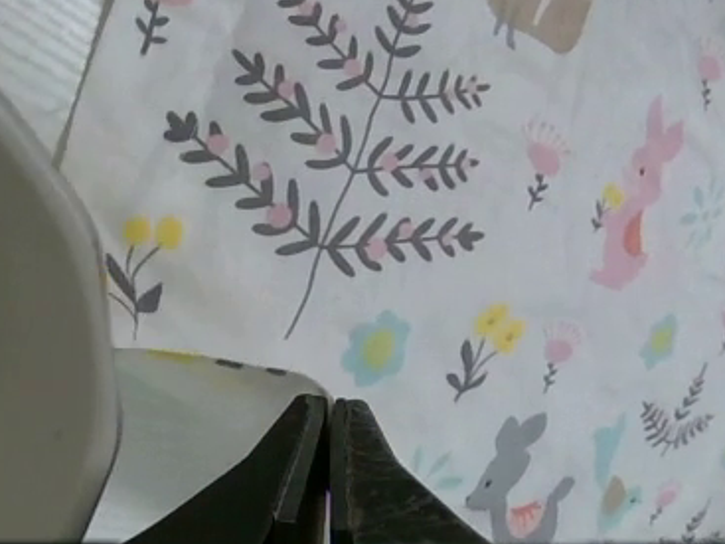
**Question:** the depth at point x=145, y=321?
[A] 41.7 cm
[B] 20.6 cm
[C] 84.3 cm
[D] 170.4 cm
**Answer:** B

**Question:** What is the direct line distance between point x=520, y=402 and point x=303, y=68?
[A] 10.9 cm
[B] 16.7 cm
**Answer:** B

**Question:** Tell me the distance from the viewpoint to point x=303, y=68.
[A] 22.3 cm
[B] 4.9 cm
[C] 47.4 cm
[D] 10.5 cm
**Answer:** A

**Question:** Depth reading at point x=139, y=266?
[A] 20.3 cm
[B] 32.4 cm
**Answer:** A

